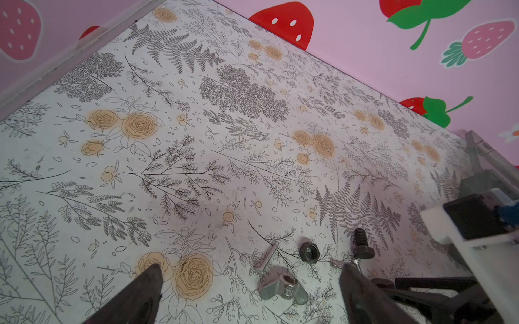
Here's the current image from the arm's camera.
Prompt: Would the tool's pointing direction hit within 2 inches of the black nut at <309, 251>?
(1) No (2) Yes
Response: 1

Prompt: Along the gripper's pointing direction, how far is the fingertip plane from the silver screw at <260, 269>?
(1) 5.5 inches (2) 2.7 inches (3) 22.6 inches (4) 11.1 inches
Response: 2

Prompt: How far in front of the tool tip does the black nut at <309, 251> sit along the gripper's axis, ignoring sideways offset?
(1) 6.8 inches (2) 3.7 inches (3) 12.6 inches
Response: 2

